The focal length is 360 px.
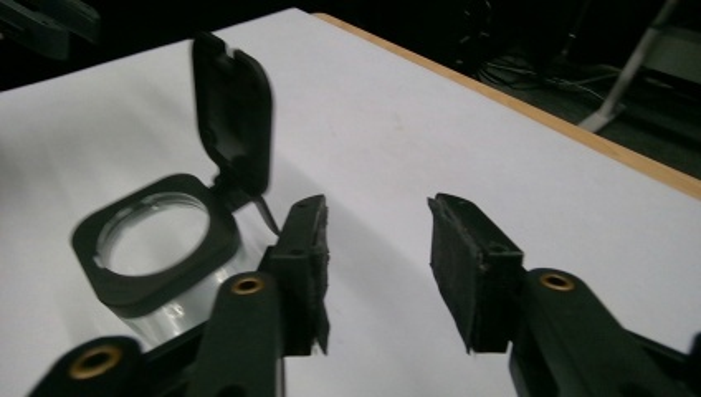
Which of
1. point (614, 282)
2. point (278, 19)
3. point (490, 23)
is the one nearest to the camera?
point (614, 282)

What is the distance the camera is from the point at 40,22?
9.08 inches

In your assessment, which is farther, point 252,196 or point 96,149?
point 96,149

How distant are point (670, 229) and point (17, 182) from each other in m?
0.57

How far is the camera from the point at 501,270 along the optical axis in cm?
7.0

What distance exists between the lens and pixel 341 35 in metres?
0.54

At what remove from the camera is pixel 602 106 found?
1474mm

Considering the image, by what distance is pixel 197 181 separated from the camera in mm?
211

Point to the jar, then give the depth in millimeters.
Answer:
(156, 248), 281 millimeters

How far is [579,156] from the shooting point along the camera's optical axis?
0.36 m

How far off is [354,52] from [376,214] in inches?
11.79

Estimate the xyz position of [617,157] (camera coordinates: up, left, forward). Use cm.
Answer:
(4.1, -27.2, 36.2)

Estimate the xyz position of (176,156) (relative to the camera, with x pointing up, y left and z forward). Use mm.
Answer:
(41, 171, 353)

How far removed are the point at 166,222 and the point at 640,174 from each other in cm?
43.7

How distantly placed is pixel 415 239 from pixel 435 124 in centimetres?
15.9

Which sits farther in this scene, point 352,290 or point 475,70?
point 475,70

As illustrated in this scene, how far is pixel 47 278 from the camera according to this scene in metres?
0.26

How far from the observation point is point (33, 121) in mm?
386
